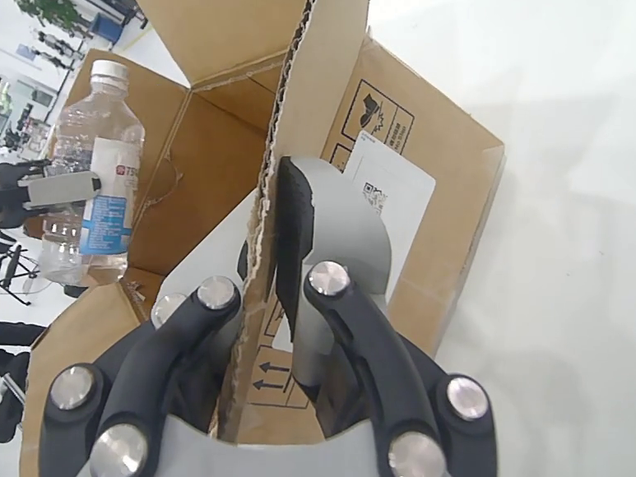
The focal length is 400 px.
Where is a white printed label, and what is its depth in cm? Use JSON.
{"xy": [114, 159], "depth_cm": 30.8}
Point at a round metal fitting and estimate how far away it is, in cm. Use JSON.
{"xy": [414, 456], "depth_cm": 5.7}
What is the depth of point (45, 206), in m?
0.291
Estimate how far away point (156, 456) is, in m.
0.058
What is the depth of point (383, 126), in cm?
20.4
